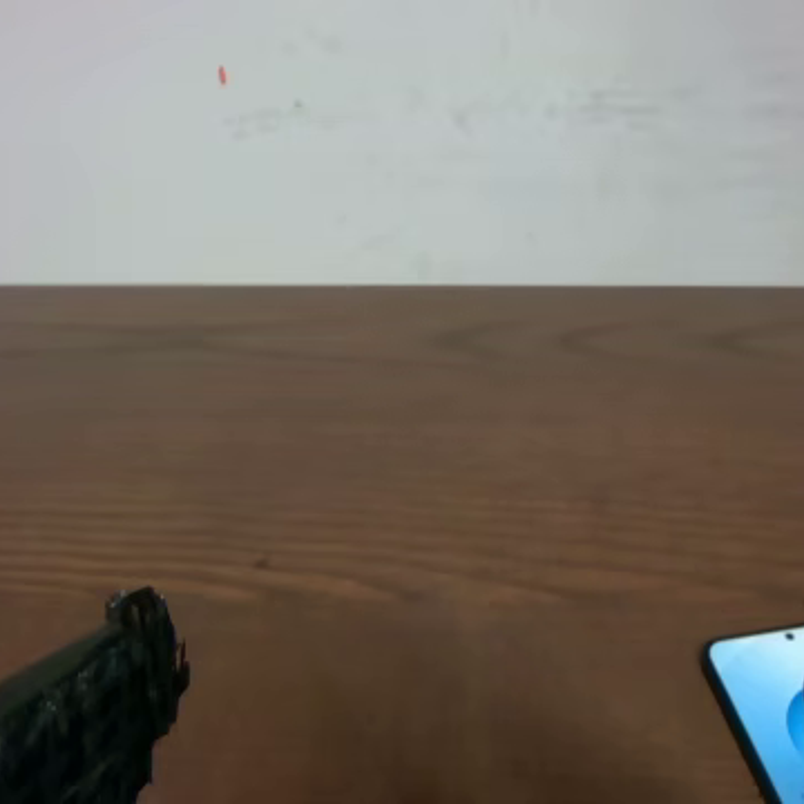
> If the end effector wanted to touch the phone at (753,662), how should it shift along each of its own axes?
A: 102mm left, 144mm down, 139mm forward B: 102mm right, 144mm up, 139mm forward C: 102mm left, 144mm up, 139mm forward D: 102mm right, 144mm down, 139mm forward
D: 102mm right, 144mm down, 139mm forward
